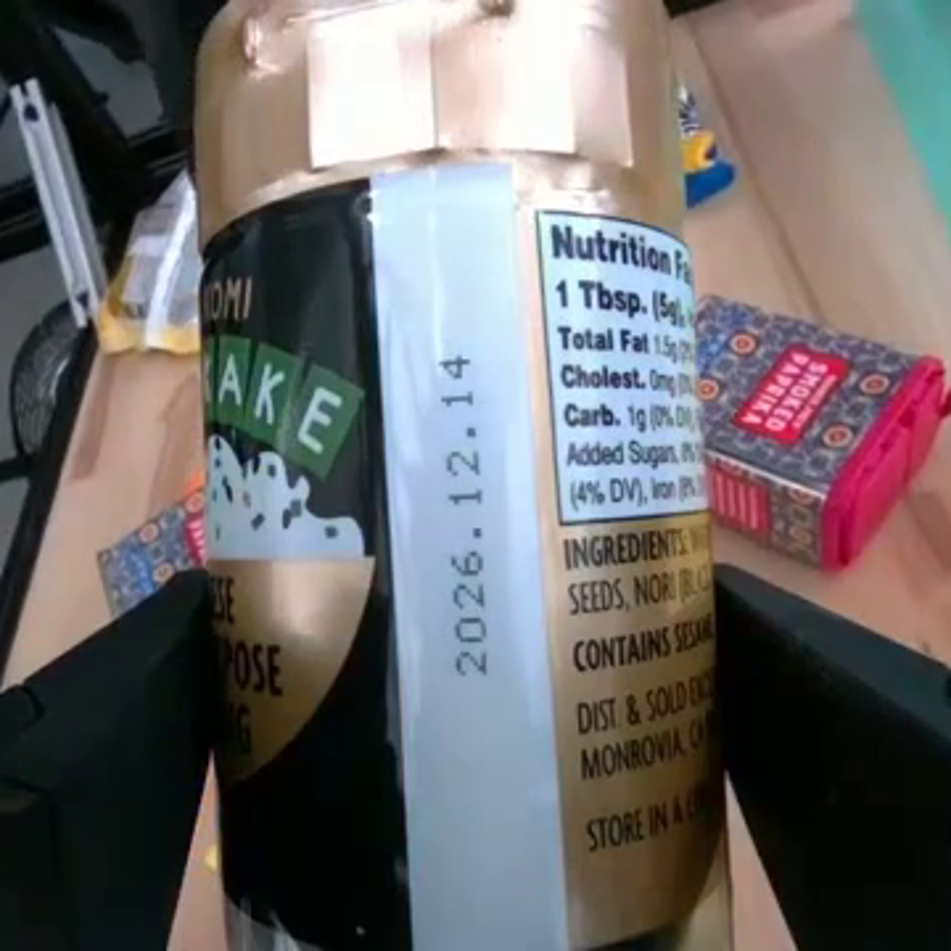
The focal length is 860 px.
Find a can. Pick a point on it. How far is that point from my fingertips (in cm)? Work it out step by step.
Where the fingertips would meet: pixel (474, 616), depth ≈ 10.9 cm
Can: pixel (460, 505), depth ≈ 7.6 cm
Ahead = object depth - fingertip depth = 7.6 - 10.9 = -3.3 cm
Right of the fingertips ≈ -0.4 cm
Down from the fingertips ≈ -1.5 cm
Total distance = √(ahead² + right² + down²) = √((-3.3)² + (-0.4)² + (-1.5)²) = 3.6 cm
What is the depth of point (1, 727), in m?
0.067
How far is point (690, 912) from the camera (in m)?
0.082
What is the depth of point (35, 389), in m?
1.197
